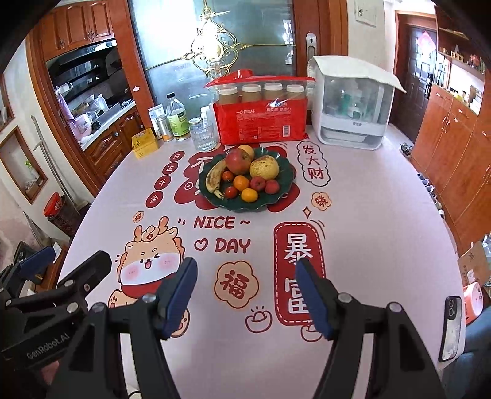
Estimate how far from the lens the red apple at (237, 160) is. I'd estimate 16.8 inches.
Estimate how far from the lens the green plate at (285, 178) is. I'd estimate 17.1 inches.
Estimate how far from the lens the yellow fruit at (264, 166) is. I'd estimate 16.1 inches.
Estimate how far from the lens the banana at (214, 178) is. I'd estimate 17.1 inches.
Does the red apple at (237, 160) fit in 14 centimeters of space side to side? Yes
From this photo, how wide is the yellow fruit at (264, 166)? My estimate is 2.6 inches.
